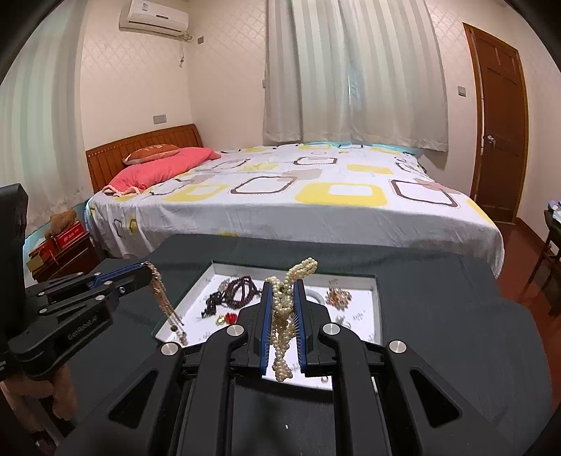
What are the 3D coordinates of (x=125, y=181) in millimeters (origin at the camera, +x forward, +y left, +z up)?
(1081, 1016, 348)

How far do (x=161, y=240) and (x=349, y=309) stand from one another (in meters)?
0.738

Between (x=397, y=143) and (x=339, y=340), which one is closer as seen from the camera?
(x=339, y=340)

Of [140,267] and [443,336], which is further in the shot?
[443,336]

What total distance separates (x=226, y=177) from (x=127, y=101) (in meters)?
1.396

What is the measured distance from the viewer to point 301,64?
1.369m

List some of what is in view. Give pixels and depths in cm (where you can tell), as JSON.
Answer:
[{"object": "bed", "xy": [281, 196], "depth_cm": 62.7}, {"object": "cream pearl necklace", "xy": [284, 326]}, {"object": "dark red bead string", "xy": [235, 291]}, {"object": "red-and-gold charm", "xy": [228, 318], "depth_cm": 31.8}, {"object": "white-lined tray", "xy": [372, 298], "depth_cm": 33.5}, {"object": "gold brooch", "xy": [338, 296], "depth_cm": 33.4}]

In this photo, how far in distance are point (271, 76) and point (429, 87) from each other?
136.1 cm

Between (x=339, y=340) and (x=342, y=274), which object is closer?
(x=339, y=340)

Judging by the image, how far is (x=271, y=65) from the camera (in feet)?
4.767

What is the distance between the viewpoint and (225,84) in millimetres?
1717

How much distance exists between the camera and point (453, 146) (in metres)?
1.342

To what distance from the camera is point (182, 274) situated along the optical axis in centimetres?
45.7

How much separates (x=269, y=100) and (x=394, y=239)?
5.694 ft

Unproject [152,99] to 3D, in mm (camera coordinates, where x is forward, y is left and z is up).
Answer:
(1444, 1231, 1278)

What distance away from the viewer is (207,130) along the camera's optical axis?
6.669ft

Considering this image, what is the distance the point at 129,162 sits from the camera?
4.017ft

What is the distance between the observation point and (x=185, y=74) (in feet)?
5.582
